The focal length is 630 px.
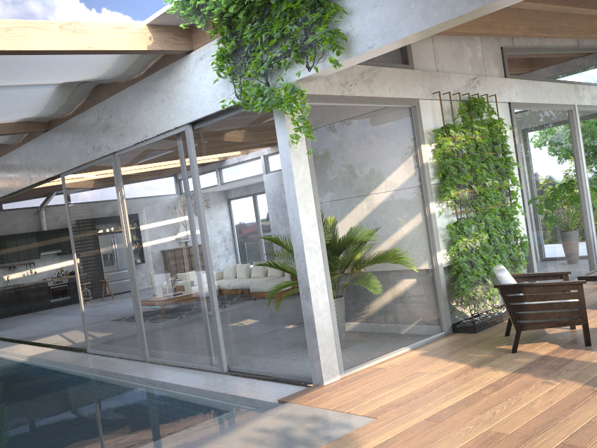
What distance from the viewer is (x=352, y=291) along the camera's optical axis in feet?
19.8

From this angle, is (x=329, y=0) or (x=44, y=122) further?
(x=44, y=122)

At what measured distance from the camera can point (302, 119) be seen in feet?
17.2

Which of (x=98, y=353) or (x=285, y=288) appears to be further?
(x=98, y=353)

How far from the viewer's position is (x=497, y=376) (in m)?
5.08

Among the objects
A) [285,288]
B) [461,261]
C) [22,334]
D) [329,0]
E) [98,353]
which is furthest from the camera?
[22,334]

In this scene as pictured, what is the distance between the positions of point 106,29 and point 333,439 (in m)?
4.24

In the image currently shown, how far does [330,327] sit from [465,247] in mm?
2189

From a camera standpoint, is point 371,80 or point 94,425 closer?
point 94,425

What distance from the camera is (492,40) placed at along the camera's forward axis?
26.7 feet

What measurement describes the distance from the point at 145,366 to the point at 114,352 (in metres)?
1.20

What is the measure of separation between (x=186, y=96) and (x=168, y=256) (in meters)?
1.91

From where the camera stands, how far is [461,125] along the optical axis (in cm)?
699

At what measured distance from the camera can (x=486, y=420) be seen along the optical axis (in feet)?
13.6

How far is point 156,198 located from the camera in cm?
752

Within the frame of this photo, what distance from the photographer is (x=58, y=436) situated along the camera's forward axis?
565cm

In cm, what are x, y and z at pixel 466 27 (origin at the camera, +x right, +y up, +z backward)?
(185, 215, -679)

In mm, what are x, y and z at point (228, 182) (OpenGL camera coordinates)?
(-723, 432, -6524)

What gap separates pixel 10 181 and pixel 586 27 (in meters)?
9.77

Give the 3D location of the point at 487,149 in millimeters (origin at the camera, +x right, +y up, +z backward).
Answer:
(2255, 884, -7375)

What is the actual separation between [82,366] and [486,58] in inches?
266

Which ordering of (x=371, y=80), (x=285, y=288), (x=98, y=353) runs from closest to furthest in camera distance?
(x=285, y=288) < (x=371, y=80) < (x=98, y=353)

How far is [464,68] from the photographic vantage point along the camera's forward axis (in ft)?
25.0
